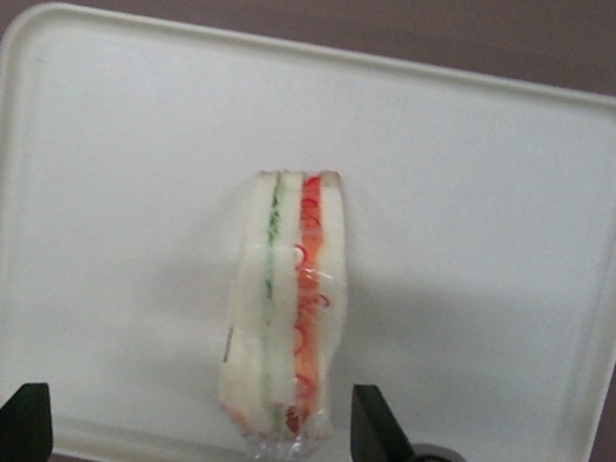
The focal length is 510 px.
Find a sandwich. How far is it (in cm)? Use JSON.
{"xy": [286, 302], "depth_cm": 24.3}
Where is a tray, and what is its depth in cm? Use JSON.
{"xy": [108, 169], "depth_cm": 30.5}
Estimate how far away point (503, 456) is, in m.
0.310
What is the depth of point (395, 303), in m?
0.304
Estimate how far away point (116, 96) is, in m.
0.300
